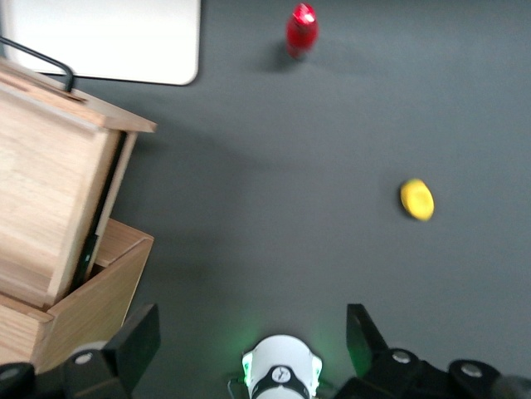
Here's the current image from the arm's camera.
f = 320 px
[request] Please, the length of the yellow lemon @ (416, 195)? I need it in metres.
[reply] approx. 0.086m
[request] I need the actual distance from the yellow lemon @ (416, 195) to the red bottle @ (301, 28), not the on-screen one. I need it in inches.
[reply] approx. 14.9in
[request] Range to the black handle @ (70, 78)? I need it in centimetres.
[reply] approx. 39.2cm
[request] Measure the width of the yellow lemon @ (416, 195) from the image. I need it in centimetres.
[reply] approx. 5.6cm
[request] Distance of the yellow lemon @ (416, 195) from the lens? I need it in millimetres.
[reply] approx. 625mm
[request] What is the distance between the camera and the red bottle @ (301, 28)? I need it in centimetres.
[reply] approx. 45.7cm
